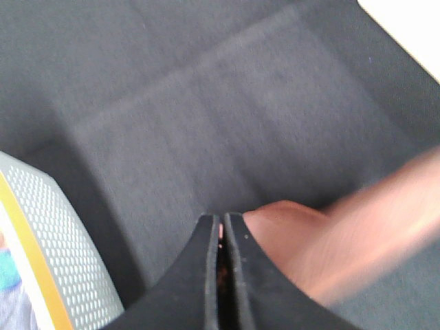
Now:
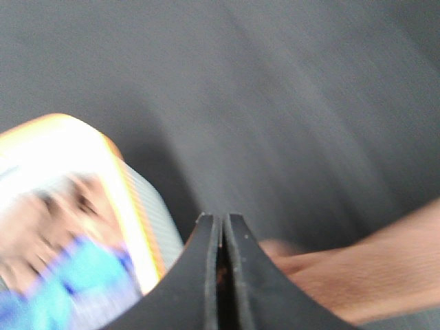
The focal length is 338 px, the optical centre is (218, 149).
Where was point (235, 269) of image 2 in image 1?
on the gripper
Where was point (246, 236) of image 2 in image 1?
on the gripper
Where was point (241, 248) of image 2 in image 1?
on the gripper
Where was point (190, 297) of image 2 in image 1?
on the gripper
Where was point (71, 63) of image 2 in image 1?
out of view
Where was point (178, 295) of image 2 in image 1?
on the gripper
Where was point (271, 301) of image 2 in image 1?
on the gripper
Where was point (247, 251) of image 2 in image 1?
on the gripper
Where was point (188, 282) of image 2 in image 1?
on the gripper
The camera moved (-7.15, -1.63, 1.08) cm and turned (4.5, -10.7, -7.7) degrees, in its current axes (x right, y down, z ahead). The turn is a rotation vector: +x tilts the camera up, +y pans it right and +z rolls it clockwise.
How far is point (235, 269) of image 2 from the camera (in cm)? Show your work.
Match in image 1: it moves with the camera, so can't triangulate
Depth by eye ≈ 8.3 cm
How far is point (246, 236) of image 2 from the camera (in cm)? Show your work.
Match in image 1: it moves with the camera, so can't triangulate
Depth by eye ≈ 9.9 cm
